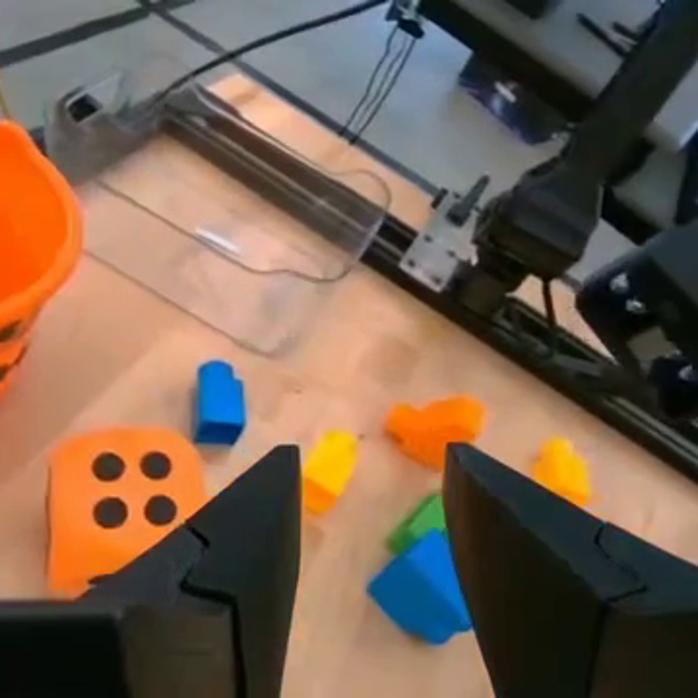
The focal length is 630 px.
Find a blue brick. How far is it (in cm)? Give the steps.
Position in the image: (413, 590)
Edges: (399, 555), (459, 631)
Size in the image = sqrt((459 - 399)^2 + (631 - 555)^2) = 97 px
Physical size: about 5.8 cm
Depth = focal length * physical size / size in the image = 630 * 5.8 / 97 = 37.7 cm
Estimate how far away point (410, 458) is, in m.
0.51
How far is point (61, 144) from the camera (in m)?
0.49
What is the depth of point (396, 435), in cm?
51.3
